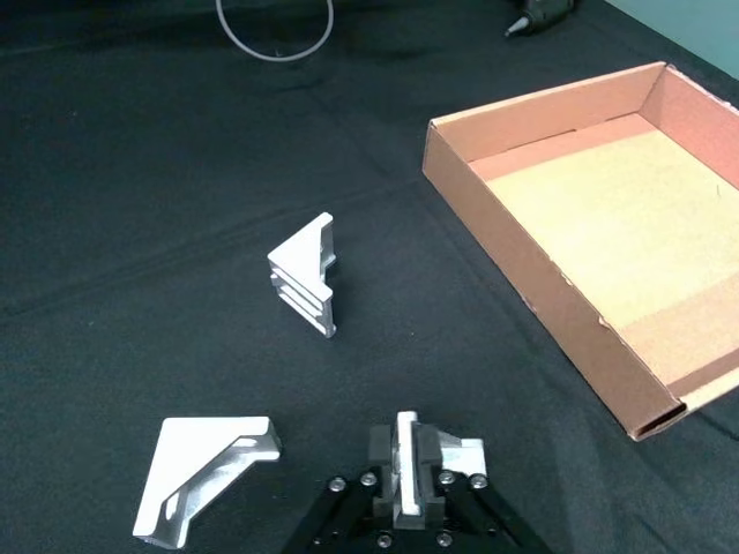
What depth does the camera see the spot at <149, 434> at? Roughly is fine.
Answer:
20 cm, roughly.
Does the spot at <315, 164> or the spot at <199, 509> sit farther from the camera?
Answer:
Looks like the spot at <315, 164>.
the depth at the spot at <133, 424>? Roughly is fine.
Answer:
Approximately 20 cm.
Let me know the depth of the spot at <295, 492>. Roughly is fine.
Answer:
About 19 cm.
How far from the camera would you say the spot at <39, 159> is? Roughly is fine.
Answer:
Depth: 29 cm.
